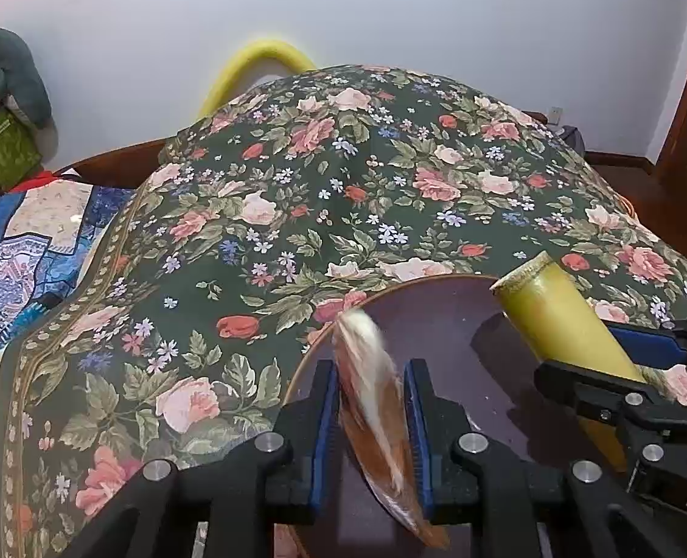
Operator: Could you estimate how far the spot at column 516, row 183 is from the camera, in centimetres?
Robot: 37.0 cm
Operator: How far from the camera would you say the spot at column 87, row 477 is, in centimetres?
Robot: 13.1 cm
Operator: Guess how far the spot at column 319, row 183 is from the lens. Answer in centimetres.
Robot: 34.3 cm
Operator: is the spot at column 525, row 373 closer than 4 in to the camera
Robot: no
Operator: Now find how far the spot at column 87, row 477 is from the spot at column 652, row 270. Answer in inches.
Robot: 16.6 in
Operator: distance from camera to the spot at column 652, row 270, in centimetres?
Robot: 24.3 cm
